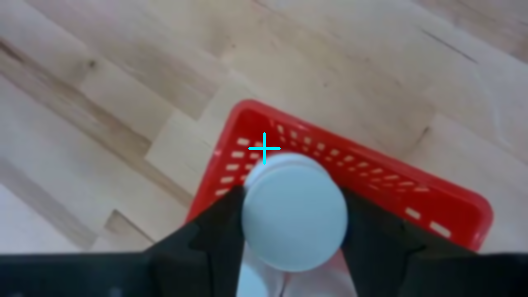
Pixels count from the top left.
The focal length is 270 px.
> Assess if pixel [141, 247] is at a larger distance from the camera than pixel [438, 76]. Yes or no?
Yes.
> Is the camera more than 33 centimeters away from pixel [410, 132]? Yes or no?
No.
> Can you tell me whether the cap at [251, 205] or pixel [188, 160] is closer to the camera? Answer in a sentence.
In the comparison between the cap at [251, 205] and pixel [188, 160], the closer to the camera is the cap at [251, 205].
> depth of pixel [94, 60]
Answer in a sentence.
The depth of pixel [94, 60] is 19.9 centimeters.
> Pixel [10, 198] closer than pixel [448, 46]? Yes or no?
No.
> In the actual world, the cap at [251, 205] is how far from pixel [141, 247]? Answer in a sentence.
Taking depth into account, the cap at [251, 205] and pixel [141, 247] are 14.6 centimeters apart.
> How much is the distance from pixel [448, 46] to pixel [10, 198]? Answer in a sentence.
From pixel [448, 46] to pixel [10, 198] it is 33.4 centimeters.
